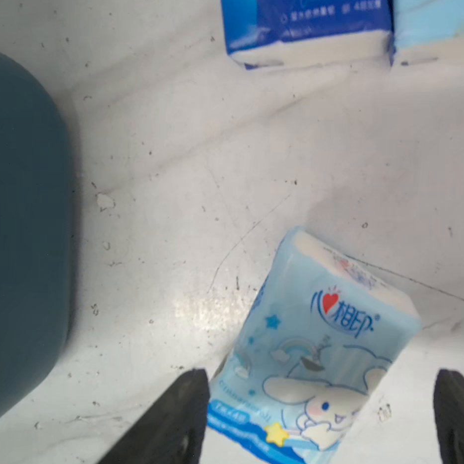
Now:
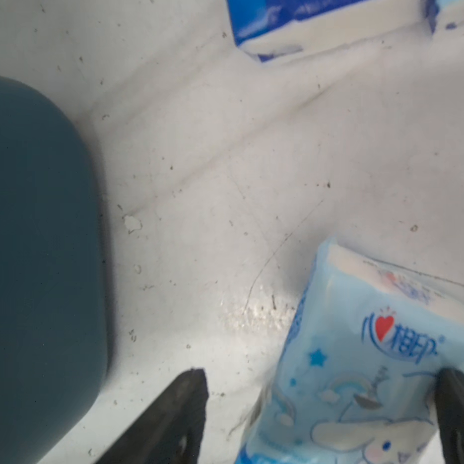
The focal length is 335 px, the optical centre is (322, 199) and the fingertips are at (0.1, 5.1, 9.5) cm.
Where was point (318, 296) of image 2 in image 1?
[279, 270]
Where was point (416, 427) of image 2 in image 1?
[351, 394]
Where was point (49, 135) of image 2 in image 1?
[33, 110]
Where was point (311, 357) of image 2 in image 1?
[268, 320]
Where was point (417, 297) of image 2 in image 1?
[363, 282]
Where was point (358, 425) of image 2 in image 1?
[302, 383]
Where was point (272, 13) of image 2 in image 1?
[261, 32]
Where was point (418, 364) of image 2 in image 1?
[357, 337]
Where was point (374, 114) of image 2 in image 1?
[339, 126]
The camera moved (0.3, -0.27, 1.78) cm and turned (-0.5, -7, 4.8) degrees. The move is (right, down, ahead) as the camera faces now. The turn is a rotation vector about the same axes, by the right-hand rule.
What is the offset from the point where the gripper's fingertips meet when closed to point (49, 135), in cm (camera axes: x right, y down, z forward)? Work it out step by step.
Match in image 1: (33, 110)
Lens distortion: small
With the camera's turn undone = (33, 110) rotated by (0.5, 7, -4.8) degrees = (92, 136)
Parallax in x = 92 - 49 = 43 px
Pixels from centre = 92 - 322 = -230 px
Depth = (focal length · move right - pixels from centre · move ahead) / parallax = (335 · 0.3 - (-230) · 1.78) / 43 = (100.5 - (-409.4)) / 43 = 509.9 / 43 = 11.9 cm
Right of the camera ≈ -9.7 cm
Down from the camera ≈ -2.1 cm
From the fingertips = (right, down, depth) - fingertips = (-9.7, -2.1, 11.9) - (0.1, 5.1, 9.5) = (-9.8, -7.2, 2.4) cm
Between the fingers? no
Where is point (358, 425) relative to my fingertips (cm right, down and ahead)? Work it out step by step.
Match in image 1: (302, 383)
Lens distortion: small
With the camera's turn undone = (302, 383) rotated by (0.5, 7, -4.8) degrees = (358, 379)
Parallax in y = 379 - 425 = -46 px
Pixels from centre = 379 - 199 = 180 px
Depth = (focal length · move down - pixels from centre · move ahead) / parallax = (335 · (-0.27) - 180 · 1.78) / (-46) = (-90.45 - 320.4) / (-46) = -410.85 / (-46) = 8.9 cm
Right of the camera ≈ 1.0 cm
Down from the camera ≈ 5.6 cm
From the fingertips = (right, down, depth) - fingertips = (1.0, 5.6, 8.9) - (0.1, 5.1, 9.5) = (0.9, 0.5, -0.6) cm
Between the fingers? yes
